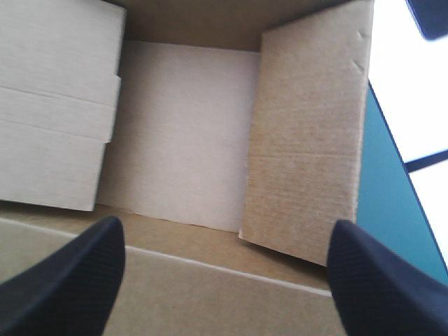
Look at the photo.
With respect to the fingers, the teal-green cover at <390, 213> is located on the right.
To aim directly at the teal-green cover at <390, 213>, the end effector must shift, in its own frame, down.
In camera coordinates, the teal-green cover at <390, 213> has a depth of 12.3 inches.
